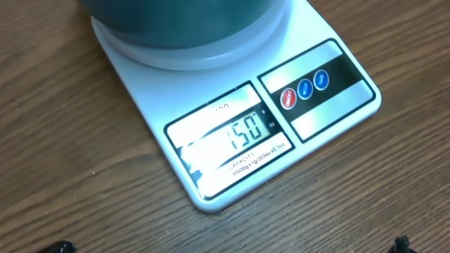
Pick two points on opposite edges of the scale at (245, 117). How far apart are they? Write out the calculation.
Physical span: about 15.0 cm
Opposite edges: (146, 121), (320, 15)
Span in pixels = sqrt((320 - 146)^2 + (121 - 15)^2) = 204 px
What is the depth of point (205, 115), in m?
0.21
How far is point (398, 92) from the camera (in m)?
0.24
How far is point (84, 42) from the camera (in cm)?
25.3
